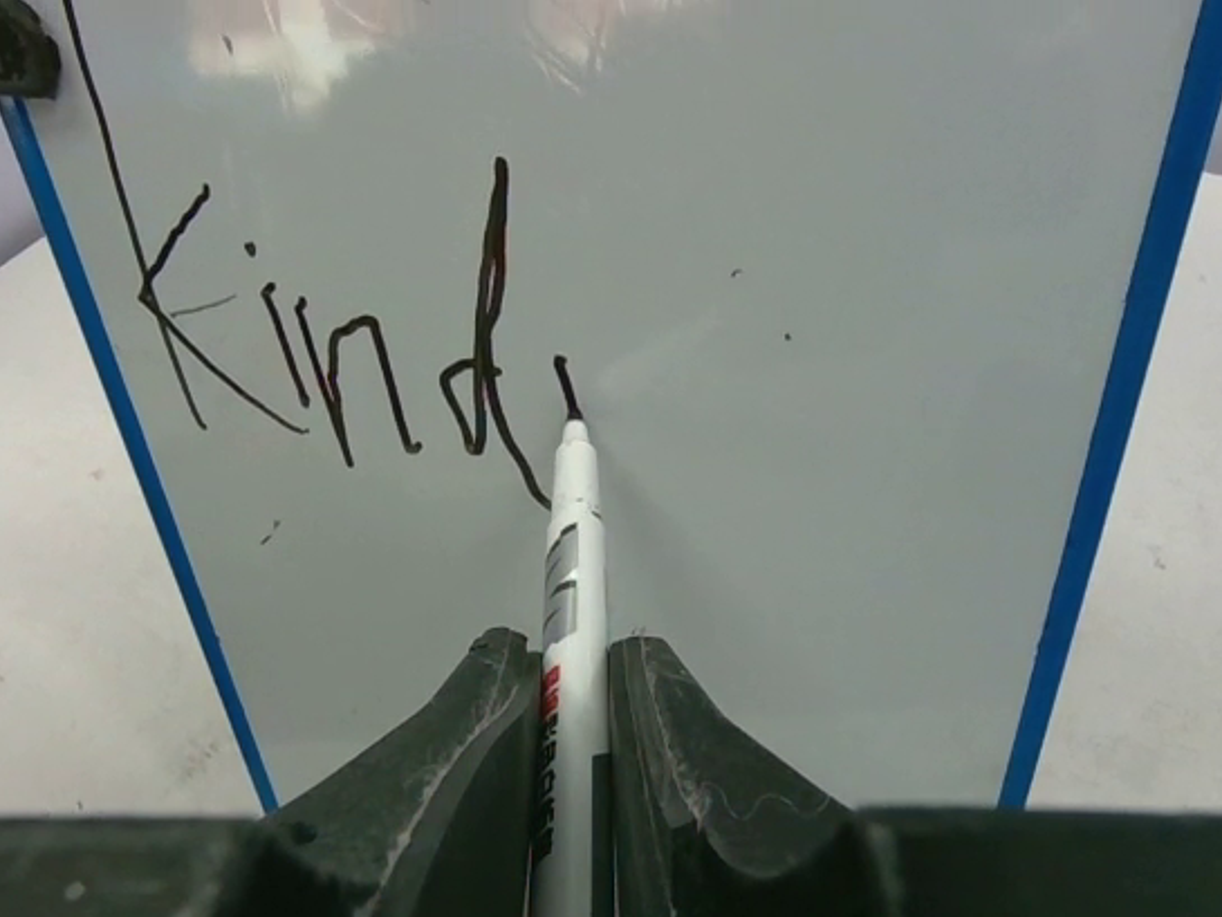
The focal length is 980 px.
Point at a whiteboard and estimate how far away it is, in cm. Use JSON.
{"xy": [821, 200], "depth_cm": 16.0}
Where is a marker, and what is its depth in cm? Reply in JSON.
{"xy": [570, 855], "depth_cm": 10.5}
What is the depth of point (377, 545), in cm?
22.9
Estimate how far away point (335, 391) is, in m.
0.21
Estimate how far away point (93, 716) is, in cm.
40.7
